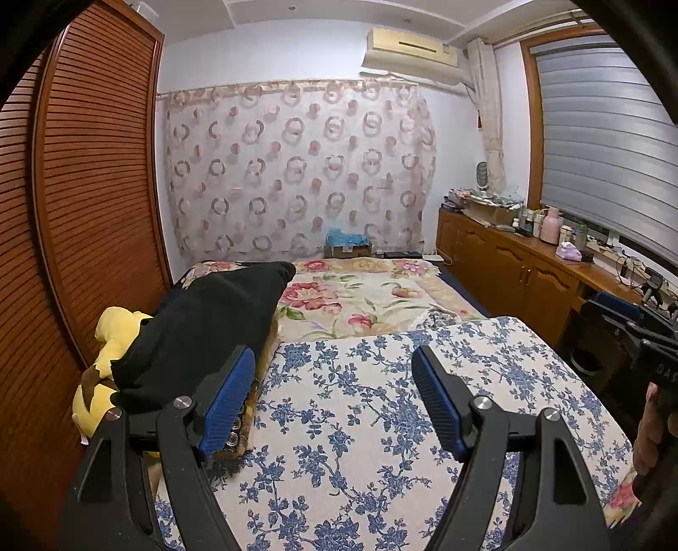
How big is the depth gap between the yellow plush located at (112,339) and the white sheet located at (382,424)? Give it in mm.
131
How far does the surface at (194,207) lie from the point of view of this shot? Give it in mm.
1801
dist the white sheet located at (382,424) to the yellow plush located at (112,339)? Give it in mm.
559
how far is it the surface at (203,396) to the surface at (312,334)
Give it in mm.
788
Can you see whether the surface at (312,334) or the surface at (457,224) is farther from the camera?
surface at (457,224)
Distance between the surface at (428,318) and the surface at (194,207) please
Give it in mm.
1837
